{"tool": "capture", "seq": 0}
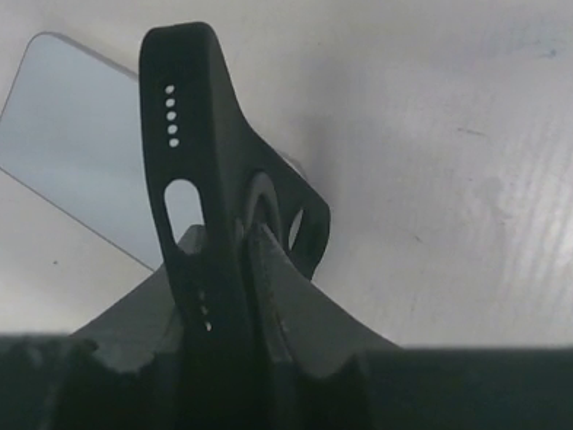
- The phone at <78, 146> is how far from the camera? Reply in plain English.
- The camera is separated from the phone at <78, 146> by 24.4 cm.
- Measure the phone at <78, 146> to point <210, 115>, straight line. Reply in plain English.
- Measured in 3D, the distance from the phone at <78, 146> to point <210, 115> is 17.5 cm.
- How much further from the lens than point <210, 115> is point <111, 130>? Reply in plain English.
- Point <111, 130> is more remote from the camera than point <210, 115> by 14.9 cm.
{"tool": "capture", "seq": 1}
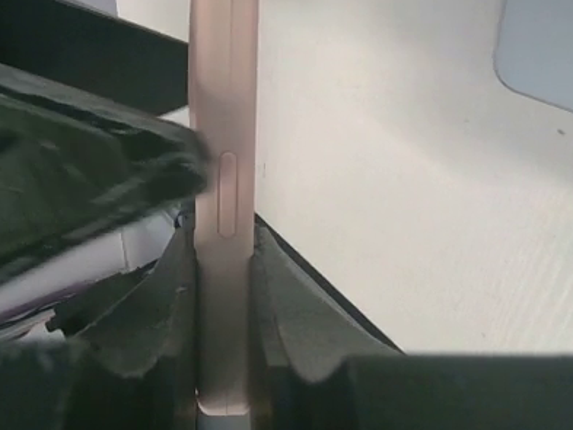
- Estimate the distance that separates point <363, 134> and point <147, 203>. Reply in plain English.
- As the crow flies, point <363, 134> to point <147, 203> is 21.0 cm.
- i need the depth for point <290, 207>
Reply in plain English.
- The distance from the camera to point <290, 207> is 38.7 cm.
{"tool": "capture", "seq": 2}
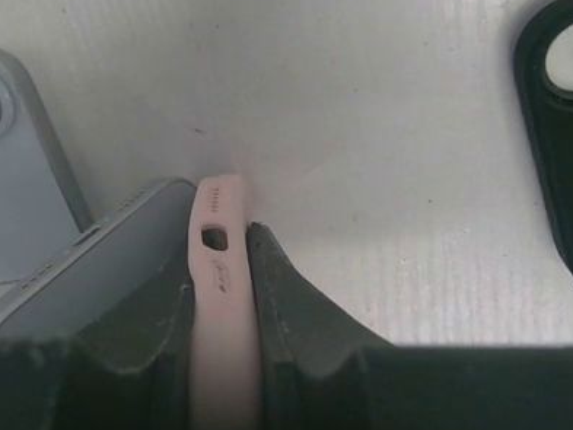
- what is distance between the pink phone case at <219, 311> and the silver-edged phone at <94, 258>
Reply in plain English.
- distance from the pink phone case at <219, 311> to the silver-edged phone at <94, 258> is roughly 4.1 cm
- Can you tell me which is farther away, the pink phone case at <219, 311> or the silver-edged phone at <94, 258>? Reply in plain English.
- Of the pink phone case at <219, 311> and the silver-edged phone at <94, 258>, the one farther from the camera is the silver-edged phone.
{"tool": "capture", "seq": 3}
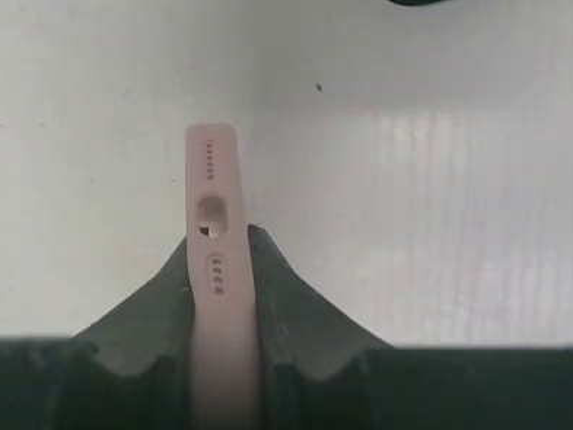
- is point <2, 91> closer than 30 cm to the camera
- Yes.
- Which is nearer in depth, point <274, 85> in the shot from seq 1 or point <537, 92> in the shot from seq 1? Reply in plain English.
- Comparing how far point <274, 85> in the shot from seq 1 and point <537, 92> in the shot from seq 1 are from the camera, the nearer is point <537, 92> in the shot from seq 1.
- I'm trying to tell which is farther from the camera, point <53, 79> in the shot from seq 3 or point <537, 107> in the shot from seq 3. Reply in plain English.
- Given point <53, 79> in the shot from seq 3 and point <537, 107> in the shot from seq 3, the farther one from the lens is point <53, 79> in the shot from seq 3.
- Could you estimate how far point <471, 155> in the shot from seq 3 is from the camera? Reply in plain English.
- The distance from the camera to point <471, 155> in the shot from seq 3 is 18.8 cm.
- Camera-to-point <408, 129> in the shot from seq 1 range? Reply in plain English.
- The range from the camera to point <408, 129> in the shot from seq 1 is 27.0 cm.
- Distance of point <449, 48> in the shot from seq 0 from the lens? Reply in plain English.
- Point <449, 48> in the shot from seq 0 sits 20.3 cm from the camera.
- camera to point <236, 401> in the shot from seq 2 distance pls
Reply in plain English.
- The depth at point <236, 401> in the shot from seq 2 is 8.4 cm.
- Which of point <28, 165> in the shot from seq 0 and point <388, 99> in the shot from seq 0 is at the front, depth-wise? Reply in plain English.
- Weighing point <28, 165> in the shot from seq 0 against point <388, 99> in the shot from seq 0 for camera distance, the nearer is point <388, 99> in the shot from seq 0.
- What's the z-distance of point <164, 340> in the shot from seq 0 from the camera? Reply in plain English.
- The photo places point <164, 340> in the shot from seq 0 at a depth of 7.7 cm.
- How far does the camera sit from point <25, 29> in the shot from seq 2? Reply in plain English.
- The z-distance from the camera to point <25, 29> in the shot from seq 2 is 14.1 cm.
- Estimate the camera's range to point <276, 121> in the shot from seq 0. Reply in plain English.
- Seen from the camera, point <276, 121> in the shot from seq 0 lies at a depth of 22.2 cm.
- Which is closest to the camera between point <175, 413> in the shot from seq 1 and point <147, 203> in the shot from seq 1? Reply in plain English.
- Comparing point <175, 413> in the shot from seq 1 and point <147, 203> in the shot from seq 1, the smaller distance from the camera belongs to point <175, 413> in the shot from seq 1.
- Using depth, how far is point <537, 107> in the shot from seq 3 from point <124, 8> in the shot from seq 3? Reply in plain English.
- From point <537, 107> in the shot from seq 3 to point <124, 8> in the shot from seq 3 it is 13.6 cm.
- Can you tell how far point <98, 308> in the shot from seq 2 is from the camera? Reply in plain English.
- Point <98, 308> in the shot from seq 2 appears at a camera distance of 11.5 cm.
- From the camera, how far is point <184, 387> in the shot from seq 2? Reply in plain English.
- The distance between the camera and point <184, 387> in the shot from seq 2 comes out to 8.0 cm.
